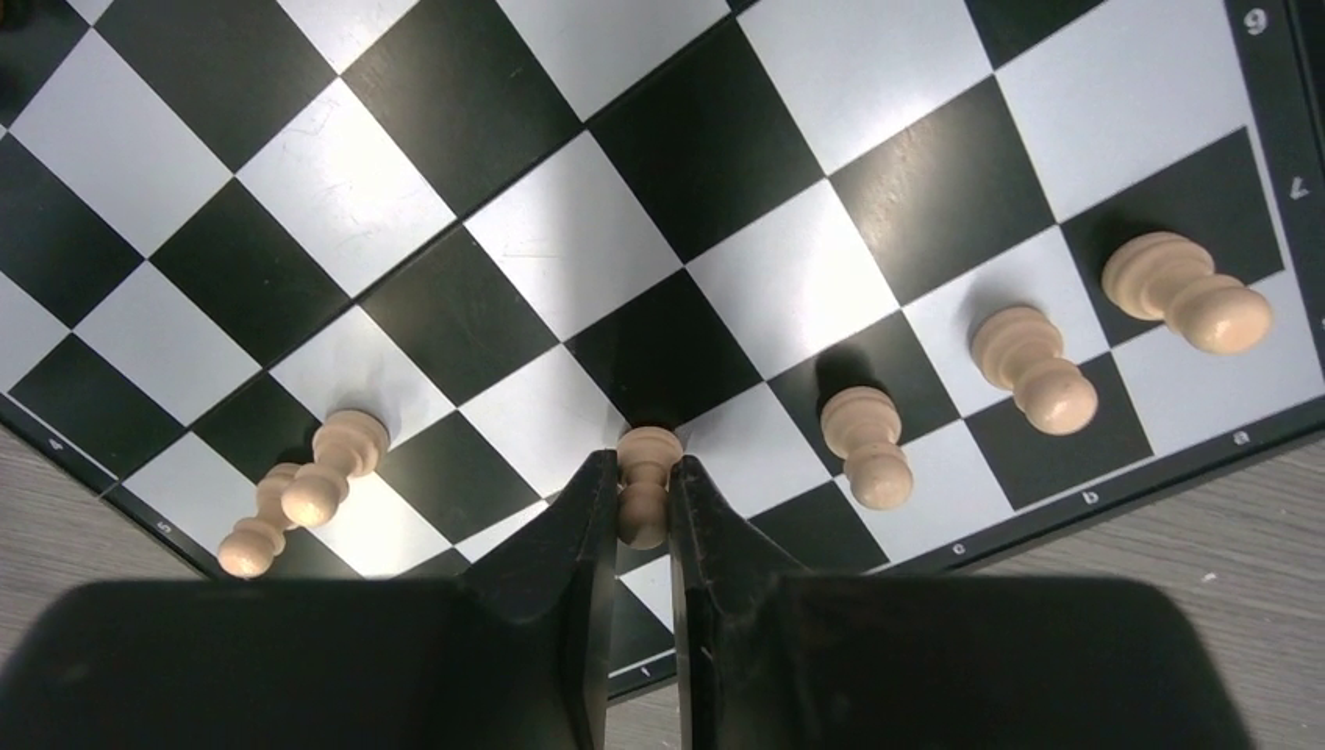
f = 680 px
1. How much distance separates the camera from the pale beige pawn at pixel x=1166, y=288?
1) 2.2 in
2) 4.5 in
2
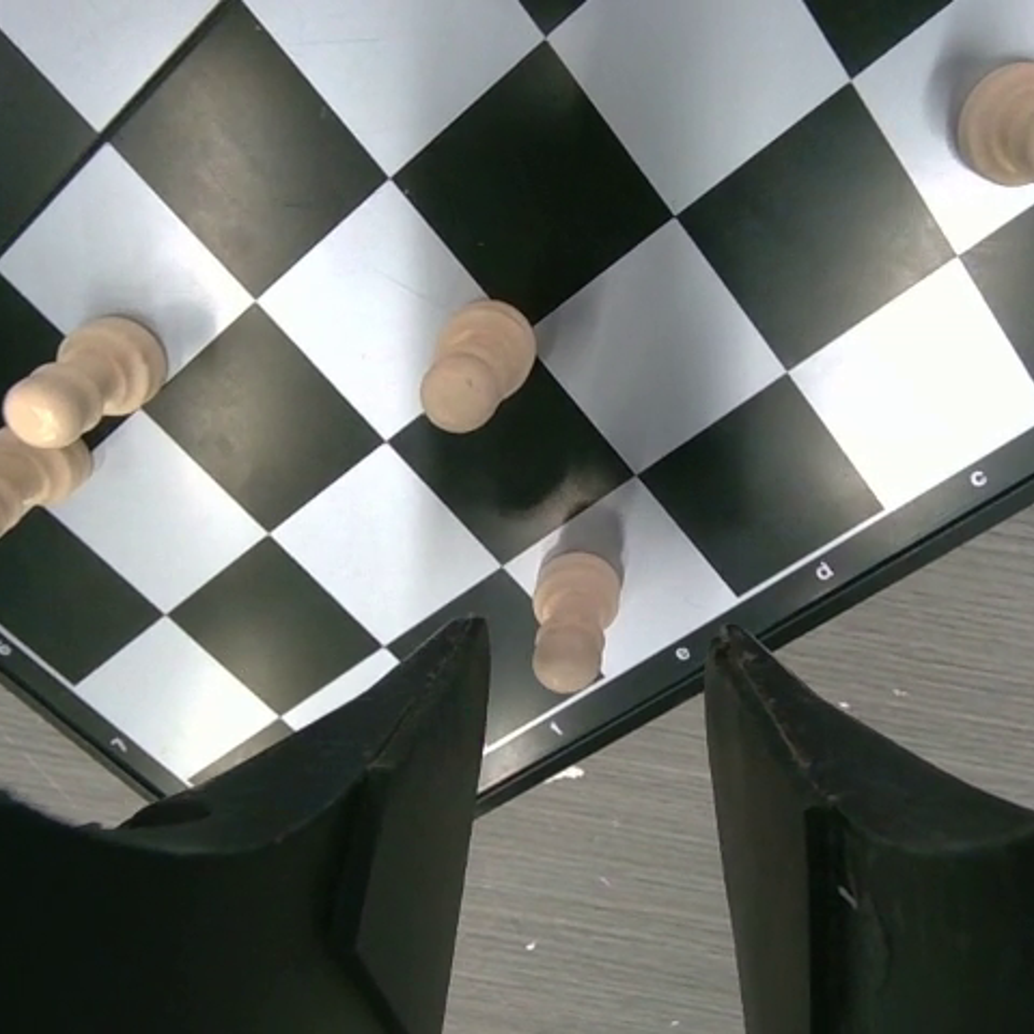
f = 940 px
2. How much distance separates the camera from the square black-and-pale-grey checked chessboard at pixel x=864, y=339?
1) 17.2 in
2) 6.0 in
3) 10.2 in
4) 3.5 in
2
